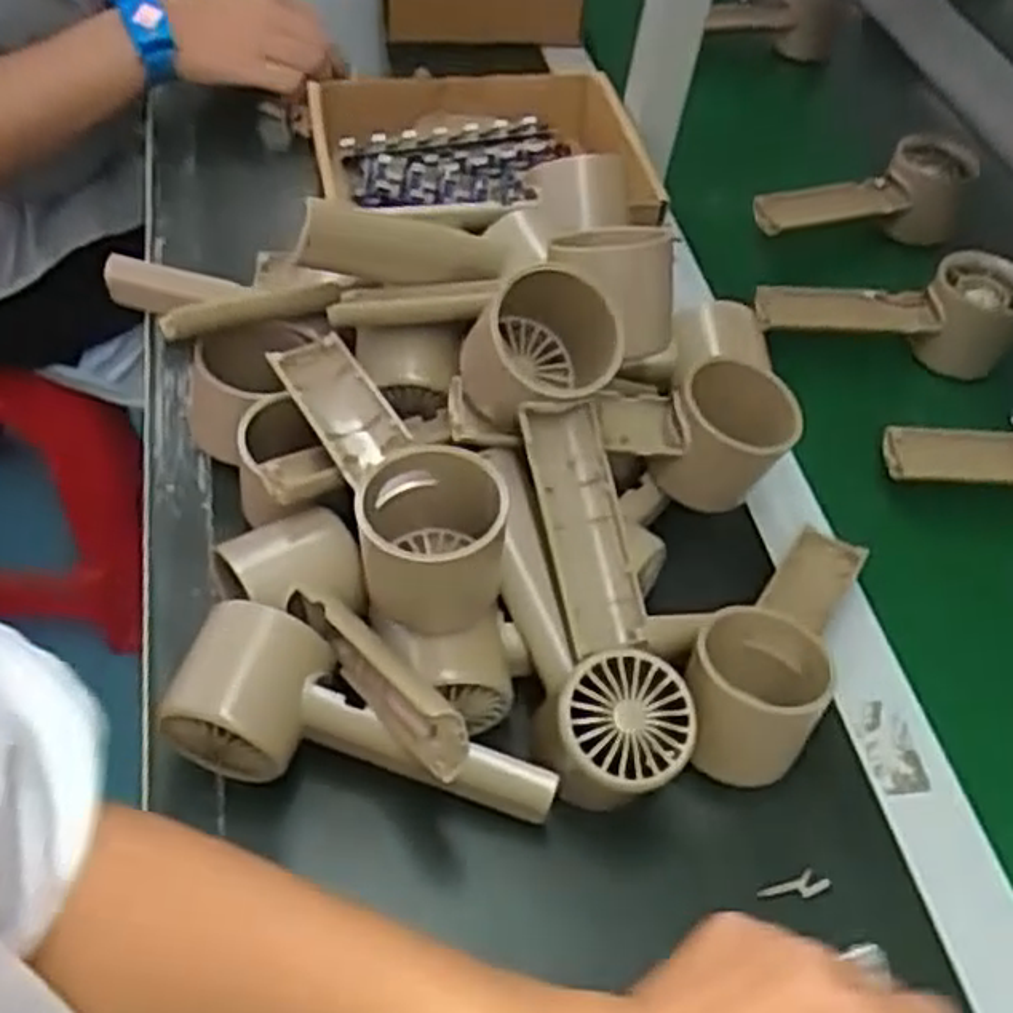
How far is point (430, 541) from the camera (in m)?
0.393
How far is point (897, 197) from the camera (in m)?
0.687
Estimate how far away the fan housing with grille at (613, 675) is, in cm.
43.8
